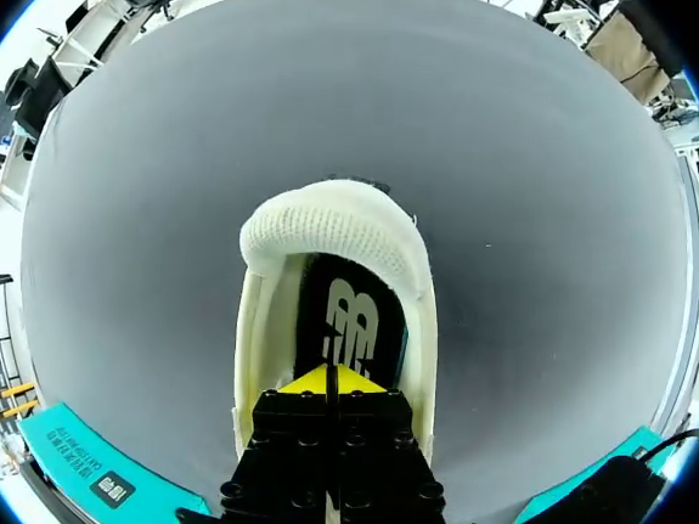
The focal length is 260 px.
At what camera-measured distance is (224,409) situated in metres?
0.167

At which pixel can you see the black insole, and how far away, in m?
[347,316], 0.121 m

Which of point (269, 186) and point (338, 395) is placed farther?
point (269, 186)

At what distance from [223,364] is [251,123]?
7.46 inches

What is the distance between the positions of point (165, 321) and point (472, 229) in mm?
249

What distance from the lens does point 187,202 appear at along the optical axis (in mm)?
172

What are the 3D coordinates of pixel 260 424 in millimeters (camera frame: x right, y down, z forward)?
(-28, 53, 68)

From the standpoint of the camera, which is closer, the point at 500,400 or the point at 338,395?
the point at 338,395

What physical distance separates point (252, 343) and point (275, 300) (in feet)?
0.073

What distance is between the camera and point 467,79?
0.545ft

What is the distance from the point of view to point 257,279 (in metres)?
0.096

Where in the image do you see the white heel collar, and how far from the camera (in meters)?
(334, 227), 0.080 meters

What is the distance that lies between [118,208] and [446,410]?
34.9cm

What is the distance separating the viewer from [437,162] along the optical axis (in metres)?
0.166

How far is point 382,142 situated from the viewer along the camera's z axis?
0.548ft

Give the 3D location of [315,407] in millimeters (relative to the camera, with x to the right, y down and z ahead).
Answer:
(-11, 50, 77)

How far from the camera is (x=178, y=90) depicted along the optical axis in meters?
0.176

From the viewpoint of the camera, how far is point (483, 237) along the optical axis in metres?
0.163
